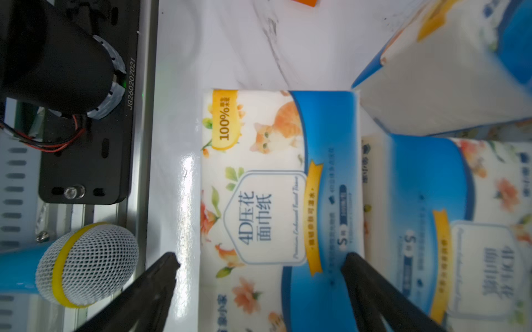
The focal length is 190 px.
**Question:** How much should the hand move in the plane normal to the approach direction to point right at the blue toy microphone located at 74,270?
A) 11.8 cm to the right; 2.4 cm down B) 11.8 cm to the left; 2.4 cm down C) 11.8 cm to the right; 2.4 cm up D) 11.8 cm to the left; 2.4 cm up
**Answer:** B) 11.8 cm to the left; 2.4 cm down

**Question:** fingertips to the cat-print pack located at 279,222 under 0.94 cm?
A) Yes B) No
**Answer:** B) No

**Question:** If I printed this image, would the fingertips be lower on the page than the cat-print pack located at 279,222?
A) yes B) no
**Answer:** A) yes

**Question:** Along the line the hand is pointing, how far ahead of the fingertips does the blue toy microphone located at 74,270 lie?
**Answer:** 1.2 cm

